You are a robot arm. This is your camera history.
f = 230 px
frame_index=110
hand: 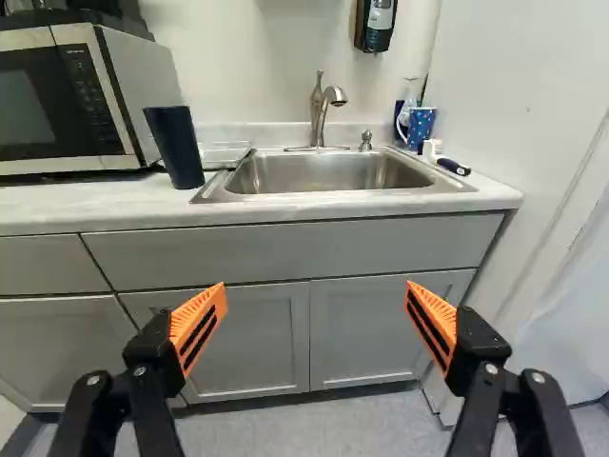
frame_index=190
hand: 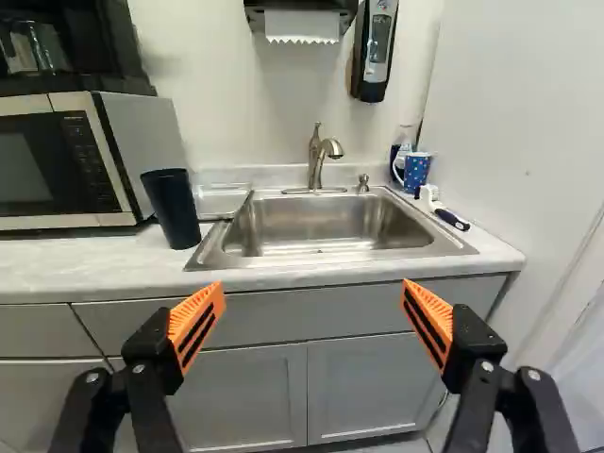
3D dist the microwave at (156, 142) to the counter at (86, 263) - 37.6 cm
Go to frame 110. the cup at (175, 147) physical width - 8.1 cm
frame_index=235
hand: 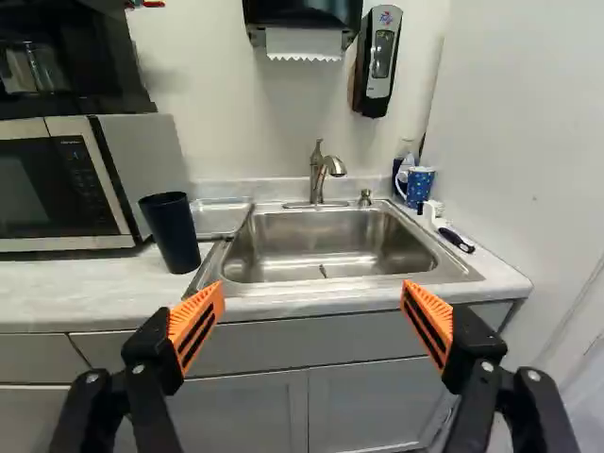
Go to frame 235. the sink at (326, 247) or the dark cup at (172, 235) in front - The dark cup
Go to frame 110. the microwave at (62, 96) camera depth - 48.0 cm
